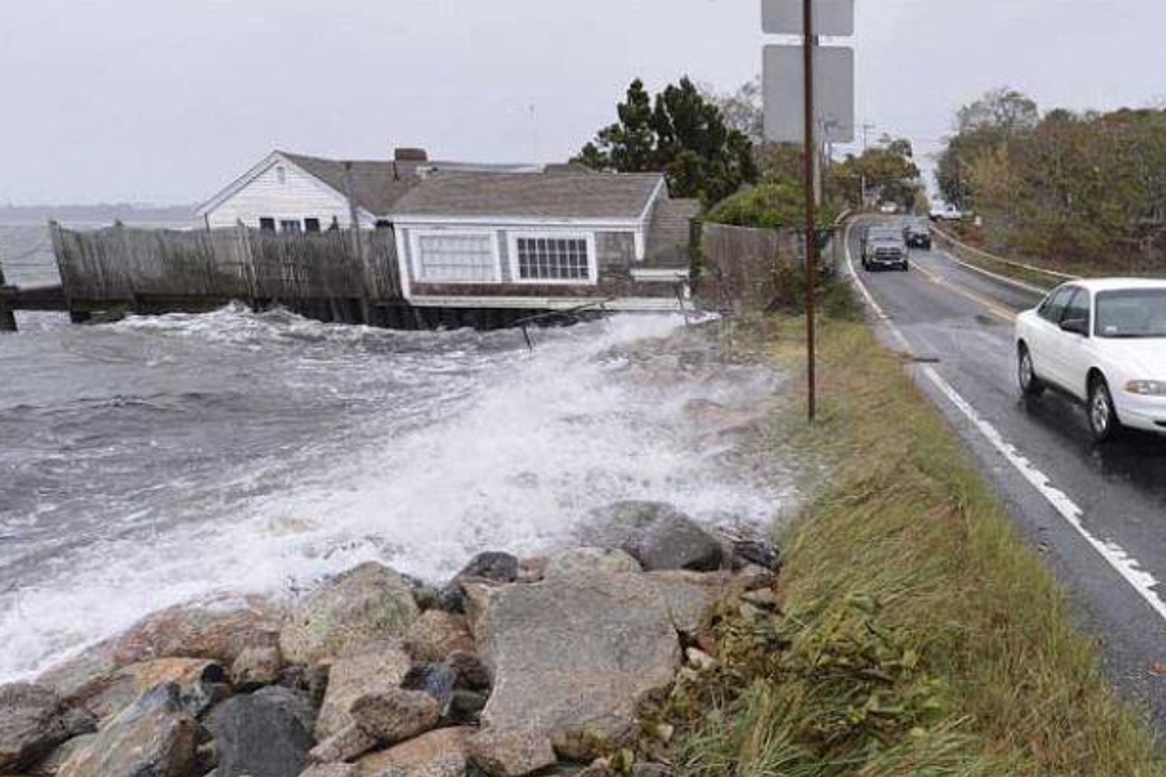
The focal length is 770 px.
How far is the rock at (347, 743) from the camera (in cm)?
330.3
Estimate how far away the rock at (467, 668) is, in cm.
401.2
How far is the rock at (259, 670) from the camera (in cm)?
444.5
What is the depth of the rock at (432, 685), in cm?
385.1
